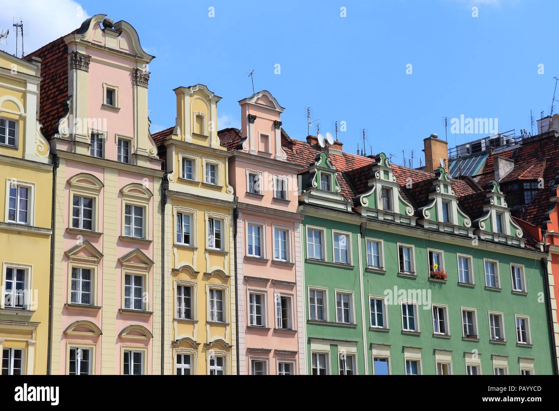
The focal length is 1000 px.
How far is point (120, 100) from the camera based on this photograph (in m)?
46.6

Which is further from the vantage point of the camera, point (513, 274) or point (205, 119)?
point (513, 274)

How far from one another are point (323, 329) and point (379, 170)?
1065 centimetres

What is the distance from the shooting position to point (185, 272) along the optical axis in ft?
152

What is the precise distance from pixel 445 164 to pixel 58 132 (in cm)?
3593

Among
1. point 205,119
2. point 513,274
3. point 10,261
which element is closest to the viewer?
point 10,261

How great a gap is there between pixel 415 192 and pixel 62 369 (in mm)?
27216

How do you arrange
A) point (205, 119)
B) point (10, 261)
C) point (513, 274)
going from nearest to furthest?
point (10, 261)
point (205, 119)
point (513, 274)

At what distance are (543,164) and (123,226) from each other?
124ft

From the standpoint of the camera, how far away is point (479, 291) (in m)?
59.6

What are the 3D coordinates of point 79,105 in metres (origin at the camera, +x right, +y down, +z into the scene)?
(-8.92, -4.45, 44.67)

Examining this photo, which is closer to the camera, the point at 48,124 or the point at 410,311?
the point at 48,124

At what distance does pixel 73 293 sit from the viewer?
4246 cm

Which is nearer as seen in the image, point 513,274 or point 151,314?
point 151,314

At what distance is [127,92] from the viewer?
47.0 metres

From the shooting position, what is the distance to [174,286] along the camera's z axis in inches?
1799

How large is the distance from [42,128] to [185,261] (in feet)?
29.0

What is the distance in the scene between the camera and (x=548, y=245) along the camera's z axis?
63.7 meters

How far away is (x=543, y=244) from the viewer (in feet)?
209

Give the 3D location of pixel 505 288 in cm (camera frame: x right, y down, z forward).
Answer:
(1379, 505, 6122)

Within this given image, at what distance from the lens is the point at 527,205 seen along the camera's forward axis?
68.0 m

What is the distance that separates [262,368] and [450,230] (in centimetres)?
1733

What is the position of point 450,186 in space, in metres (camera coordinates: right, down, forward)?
(10.37, -1.13, 60.92)
